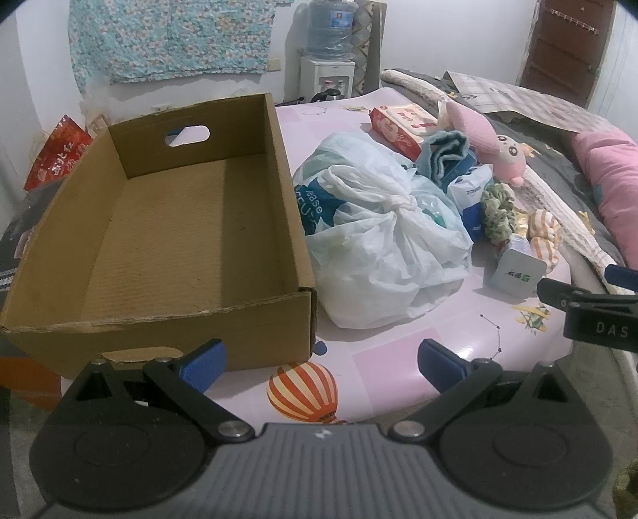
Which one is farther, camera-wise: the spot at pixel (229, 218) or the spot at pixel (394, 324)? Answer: The spot at pixel (229, 218).
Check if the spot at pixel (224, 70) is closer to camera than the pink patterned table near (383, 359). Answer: No.
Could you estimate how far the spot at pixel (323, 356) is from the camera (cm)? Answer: ~27.2 centimeters.
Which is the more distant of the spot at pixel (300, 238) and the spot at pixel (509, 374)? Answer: The spot at pixel (300, 238).
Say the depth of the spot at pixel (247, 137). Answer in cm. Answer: ~43.9 centimeters.
